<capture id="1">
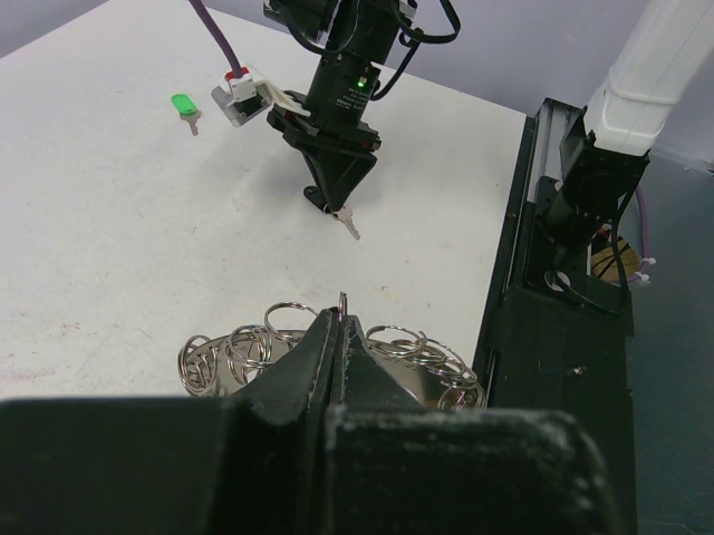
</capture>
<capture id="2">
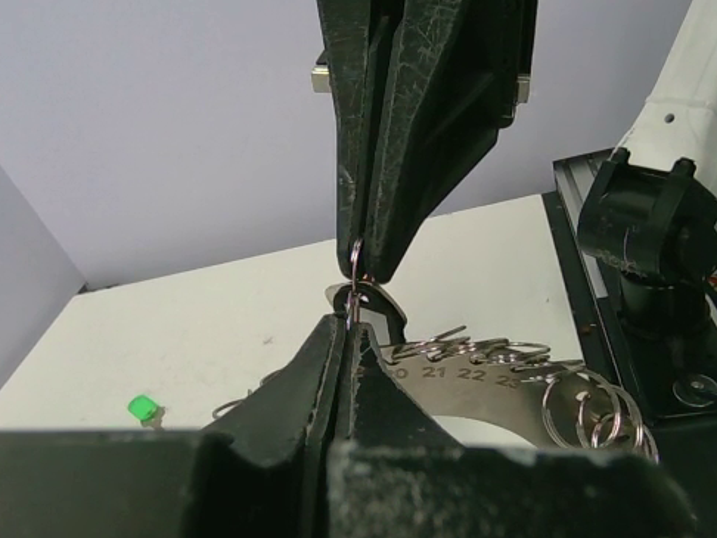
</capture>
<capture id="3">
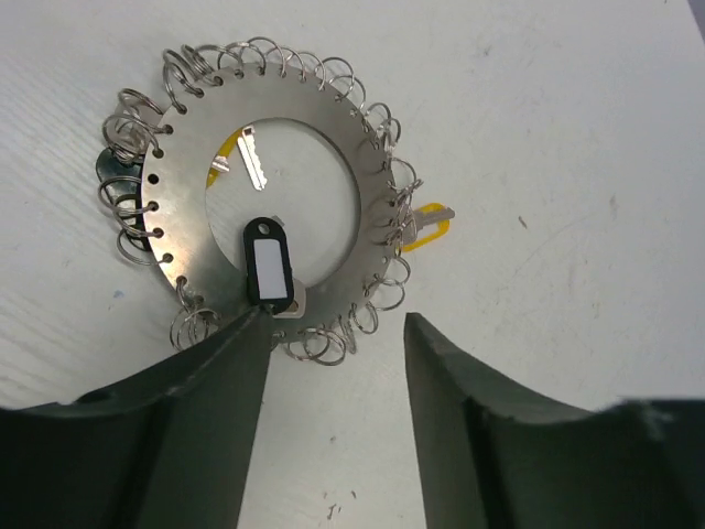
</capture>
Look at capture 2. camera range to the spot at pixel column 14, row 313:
80.5 centimetres.
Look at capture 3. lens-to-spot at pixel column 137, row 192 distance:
18.9 centimetres.
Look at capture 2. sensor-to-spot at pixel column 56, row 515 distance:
3.1 centimetres.
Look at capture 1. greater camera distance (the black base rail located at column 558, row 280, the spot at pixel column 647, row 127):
The black base rail located at column 558, row 280.
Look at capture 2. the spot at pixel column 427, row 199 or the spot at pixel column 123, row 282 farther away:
The spot at pixel column 123, row 282.
